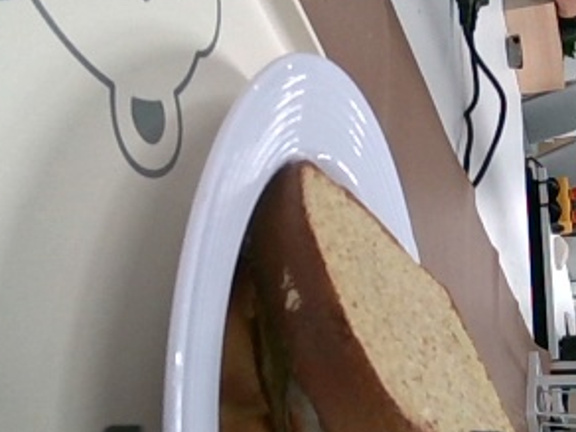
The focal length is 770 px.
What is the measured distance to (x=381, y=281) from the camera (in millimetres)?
233

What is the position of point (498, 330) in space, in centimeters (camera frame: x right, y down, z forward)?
(24.3, 13.2, 86.8)

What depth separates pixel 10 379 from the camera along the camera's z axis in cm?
15.9

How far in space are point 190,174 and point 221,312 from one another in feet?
0.233

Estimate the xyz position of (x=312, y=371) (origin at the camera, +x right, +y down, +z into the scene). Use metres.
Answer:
(0.006, 0.038, 0.186)

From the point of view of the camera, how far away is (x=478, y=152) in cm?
85.0

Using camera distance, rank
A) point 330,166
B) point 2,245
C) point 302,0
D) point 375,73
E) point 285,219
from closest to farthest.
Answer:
1. point 2,245
2. point 285,219
3. point 330,166
4. point 302,0
5. point 375,73

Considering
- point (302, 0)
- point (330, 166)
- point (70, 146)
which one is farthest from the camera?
point (302, 0)

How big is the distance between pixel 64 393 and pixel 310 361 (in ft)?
0.185

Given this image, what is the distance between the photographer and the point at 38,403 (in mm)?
166

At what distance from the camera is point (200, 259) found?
162 millimetres

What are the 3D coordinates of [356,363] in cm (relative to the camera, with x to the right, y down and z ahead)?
(1.6, 3.5, 18.2)

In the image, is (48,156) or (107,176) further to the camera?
(107,176)

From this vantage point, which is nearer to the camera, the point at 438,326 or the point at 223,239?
the point at 223,239

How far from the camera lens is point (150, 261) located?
0.690ft

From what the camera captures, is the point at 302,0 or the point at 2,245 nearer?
the point at 2,245

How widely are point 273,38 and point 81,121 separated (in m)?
0.132

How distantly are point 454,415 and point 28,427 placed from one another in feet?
0.380

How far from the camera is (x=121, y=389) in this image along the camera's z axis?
193mm

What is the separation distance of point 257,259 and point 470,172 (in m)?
0.626

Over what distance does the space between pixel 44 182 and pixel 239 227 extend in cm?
4.6

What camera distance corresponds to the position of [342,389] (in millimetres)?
183

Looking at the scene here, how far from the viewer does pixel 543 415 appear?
1057 mm
